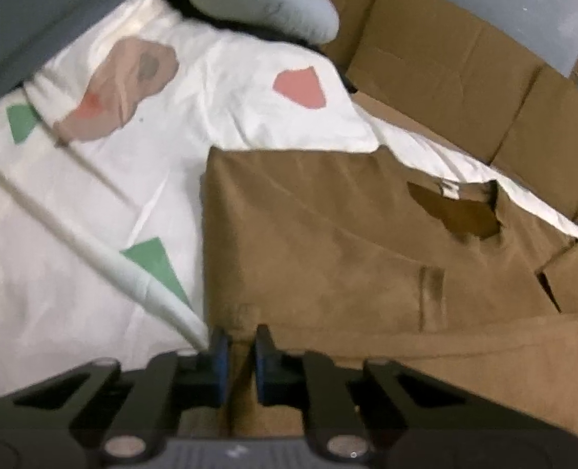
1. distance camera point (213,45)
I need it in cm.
Approximately 36.0 centimeters
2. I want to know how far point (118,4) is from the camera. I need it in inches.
Approximately 13.0 inches
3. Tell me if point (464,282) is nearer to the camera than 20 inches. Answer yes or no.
Yes
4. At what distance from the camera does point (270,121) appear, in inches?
Approximately 13.6 inches
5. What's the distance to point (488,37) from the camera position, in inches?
Approximately 19.6 inches
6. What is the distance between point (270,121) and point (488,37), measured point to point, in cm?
Approximately 44.2 centimeters
